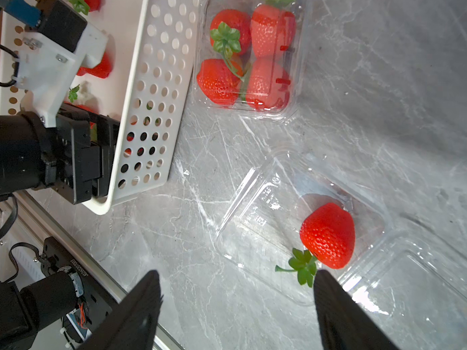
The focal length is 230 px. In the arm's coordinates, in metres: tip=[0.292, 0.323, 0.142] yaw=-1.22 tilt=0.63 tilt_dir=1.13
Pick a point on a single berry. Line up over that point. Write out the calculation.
Single berry: pixel (328, 234)
Going straight down, the gripper lands at: (302, 209)
Offset right in the image ≈ 0.026 m
Offset up in the image ≈ -0.005 m
Image right, in the arm's axes = (cos(yaw), sin(yaw)) = (cos(-1.22), sin(-1.22)) = (0.344, -0.939)
Image up, in the arm's axes = (-sin(yaw), cos(yaw)) = (0.939, 0.344)
Move = offset right × image right + offset up × image up = 0.026 × (0.344, -0.939) + (-0.005) × (0.939, 0.344) = (0.004, -0.026) m
Goal = tip + move = (0.292, 0.323) + (0.004, -0.026) = (0.296, 0.297) m
Length of the move = √(0.004² + (-0.026)²) = 0.026 m
Already lined up (within 0.02 m)? 0.026 ≥ 0.02, so no
